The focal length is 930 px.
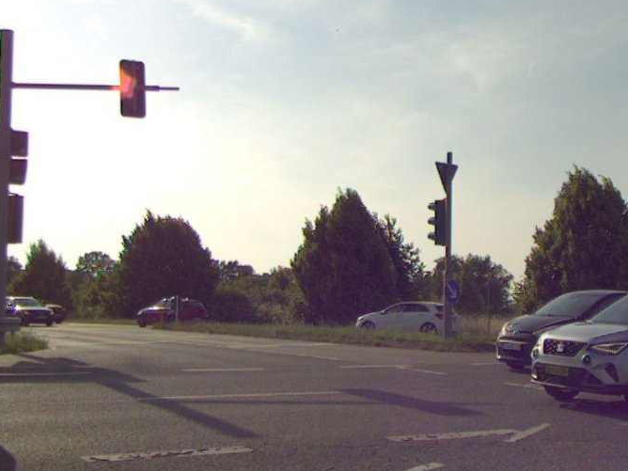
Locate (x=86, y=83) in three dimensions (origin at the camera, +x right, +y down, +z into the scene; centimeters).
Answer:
(-556, -358, 2305)

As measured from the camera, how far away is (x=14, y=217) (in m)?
22.6

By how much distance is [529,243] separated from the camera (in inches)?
1745

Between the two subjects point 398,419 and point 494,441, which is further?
point 398,419

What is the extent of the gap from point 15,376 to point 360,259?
143ft

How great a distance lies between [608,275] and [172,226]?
31.2 metres

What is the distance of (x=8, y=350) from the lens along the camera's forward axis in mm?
8075

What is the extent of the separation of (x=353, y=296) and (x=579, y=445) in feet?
141

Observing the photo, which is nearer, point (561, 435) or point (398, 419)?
point (561, 435)

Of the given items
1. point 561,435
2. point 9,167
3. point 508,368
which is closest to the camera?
point 561,435

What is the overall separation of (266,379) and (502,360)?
5888 mm

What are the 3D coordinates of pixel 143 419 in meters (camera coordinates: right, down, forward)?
(-1.75, 1.82, 9.46)

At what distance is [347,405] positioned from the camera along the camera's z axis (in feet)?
34.9

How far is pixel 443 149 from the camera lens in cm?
2350

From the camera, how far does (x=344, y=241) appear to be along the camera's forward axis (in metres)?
51.4

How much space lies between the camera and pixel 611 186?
43411mm

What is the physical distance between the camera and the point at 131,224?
61.8m

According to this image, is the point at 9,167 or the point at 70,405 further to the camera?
the point at 9,167

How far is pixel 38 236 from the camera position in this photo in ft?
242

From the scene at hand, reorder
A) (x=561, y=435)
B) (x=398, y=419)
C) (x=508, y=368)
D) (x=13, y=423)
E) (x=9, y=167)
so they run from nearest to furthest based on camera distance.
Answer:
(x=13, y=423)
(x=561, y=435)
(x=398, y=419)
(x=508, y=368)
(x=9, y=167)

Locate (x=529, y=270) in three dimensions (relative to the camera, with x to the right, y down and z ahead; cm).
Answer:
(1008, 156, 4301)

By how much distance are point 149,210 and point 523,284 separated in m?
29.4

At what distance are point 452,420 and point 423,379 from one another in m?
3.80
